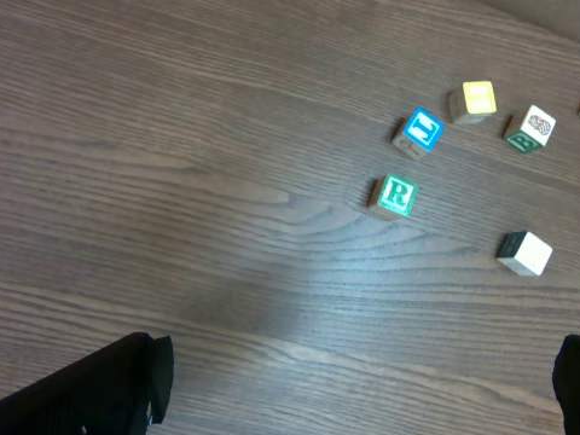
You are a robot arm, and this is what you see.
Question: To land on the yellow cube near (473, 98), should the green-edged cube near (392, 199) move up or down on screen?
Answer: up

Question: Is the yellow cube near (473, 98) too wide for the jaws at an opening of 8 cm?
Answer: no

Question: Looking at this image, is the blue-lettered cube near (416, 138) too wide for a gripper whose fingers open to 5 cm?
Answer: no

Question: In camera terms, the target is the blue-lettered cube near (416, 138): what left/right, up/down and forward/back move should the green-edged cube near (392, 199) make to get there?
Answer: 2.3 cm to the right, 5.4 cm up and 1.1 cm forward

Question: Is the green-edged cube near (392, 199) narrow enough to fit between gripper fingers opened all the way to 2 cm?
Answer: no

